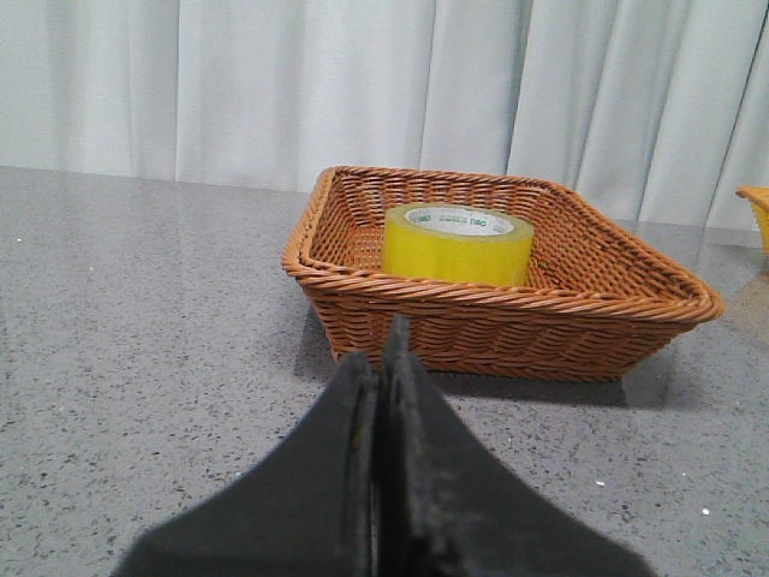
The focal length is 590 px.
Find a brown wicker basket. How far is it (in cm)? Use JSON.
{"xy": [505, 307], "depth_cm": 29.5}
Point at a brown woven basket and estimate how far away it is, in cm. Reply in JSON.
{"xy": [637, 315], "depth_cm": 29.9}
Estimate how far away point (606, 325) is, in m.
0.31
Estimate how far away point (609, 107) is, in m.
0.76
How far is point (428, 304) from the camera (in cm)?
29.8
